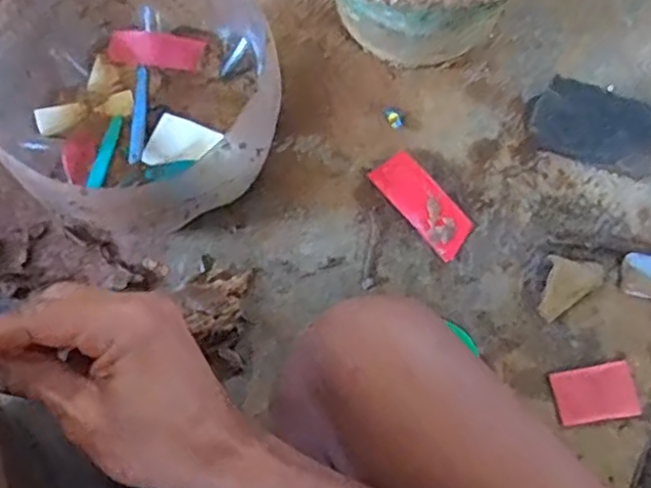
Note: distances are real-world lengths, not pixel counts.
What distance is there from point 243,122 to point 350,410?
24.9cm

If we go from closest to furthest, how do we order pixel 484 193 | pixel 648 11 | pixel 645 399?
pixel 645 399 → pixel 484 193 → pixel 648 11

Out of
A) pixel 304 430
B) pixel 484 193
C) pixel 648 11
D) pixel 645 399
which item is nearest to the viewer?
pixel 304 430

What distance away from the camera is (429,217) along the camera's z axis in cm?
63.2

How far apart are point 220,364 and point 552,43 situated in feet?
1.54

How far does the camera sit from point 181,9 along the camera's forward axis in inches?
26.49

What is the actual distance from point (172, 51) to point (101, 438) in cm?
45.7

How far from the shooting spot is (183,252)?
0.63 m

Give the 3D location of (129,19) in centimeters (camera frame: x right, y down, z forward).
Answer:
(-19.5, -22.3, 68.2)

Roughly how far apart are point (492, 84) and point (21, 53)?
45.0cm

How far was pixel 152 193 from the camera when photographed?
1.768 ft

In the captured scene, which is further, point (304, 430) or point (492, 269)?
point (492, 269)

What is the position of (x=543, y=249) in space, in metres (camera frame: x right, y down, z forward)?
(0.203, 0.005, 0.626)

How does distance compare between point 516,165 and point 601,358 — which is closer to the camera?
point 601,358

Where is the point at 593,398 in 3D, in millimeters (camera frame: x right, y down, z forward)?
(230, 133, 578)

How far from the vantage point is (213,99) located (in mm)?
665

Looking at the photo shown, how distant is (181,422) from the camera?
0.32 meters

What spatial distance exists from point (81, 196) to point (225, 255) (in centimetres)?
14.8

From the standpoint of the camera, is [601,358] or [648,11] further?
[648,11]

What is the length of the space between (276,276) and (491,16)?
341mm

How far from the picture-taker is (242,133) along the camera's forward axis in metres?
0.54

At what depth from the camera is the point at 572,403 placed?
57.7 centimetres

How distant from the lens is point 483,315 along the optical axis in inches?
24.00
